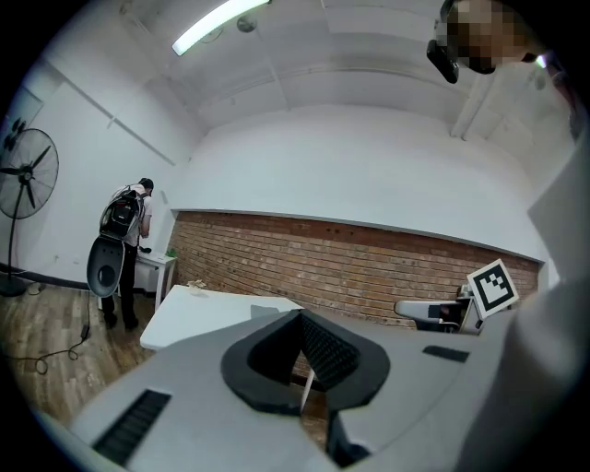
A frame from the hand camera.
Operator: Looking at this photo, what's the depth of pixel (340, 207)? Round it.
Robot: Depth: 40 inches.
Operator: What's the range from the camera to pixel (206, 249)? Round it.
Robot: 57 inches or so.
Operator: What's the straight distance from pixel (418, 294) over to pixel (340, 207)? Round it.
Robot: roughly 36 inches
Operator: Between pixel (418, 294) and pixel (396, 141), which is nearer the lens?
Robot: pixel (418, 294)
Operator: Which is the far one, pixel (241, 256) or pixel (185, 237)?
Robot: Pixel (185, 237) is more distant.
